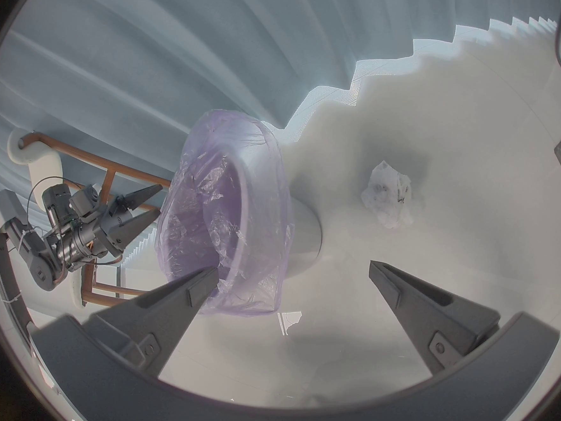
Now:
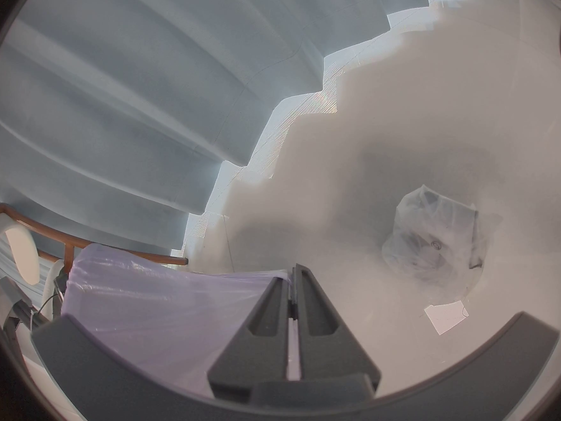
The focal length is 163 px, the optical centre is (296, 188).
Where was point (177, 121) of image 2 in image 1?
[247, 88]
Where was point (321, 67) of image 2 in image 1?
[353, 68]
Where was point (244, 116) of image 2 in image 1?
[289, 93]
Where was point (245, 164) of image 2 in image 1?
[283, 127]
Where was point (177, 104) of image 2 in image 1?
[248, 76]
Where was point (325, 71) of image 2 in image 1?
[355, 72]
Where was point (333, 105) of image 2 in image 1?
[354, 99]
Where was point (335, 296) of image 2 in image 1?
[329, 218]
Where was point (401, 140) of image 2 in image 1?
[389, 138]
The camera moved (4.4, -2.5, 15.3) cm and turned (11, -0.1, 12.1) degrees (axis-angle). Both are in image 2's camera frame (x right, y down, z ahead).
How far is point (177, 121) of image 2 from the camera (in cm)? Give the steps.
Same point in image 1: (247, 88)
Lens distortion: too large to triangulate
Depth ≈ 22.7 cm
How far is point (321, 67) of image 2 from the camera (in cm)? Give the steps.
Same point in image 1: (353, 68)
Lens distortion: too large to triangulate
Depth ≈ 30.5 cm
